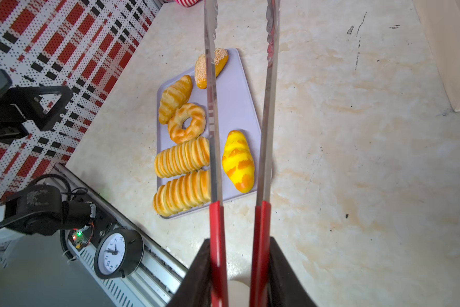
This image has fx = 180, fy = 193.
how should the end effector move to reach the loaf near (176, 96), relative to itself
left 0.158 m, then up 0.007 m, then forward 0.405 m
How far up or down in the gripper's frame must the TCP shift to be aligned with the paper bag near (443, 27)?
up 0.128 m
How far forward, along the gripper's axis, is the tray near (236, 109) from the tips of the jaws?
0.352 m
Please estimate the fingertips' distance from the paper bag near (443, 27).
0.434 m
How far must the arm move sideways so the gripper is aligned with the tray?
left 0.001 m
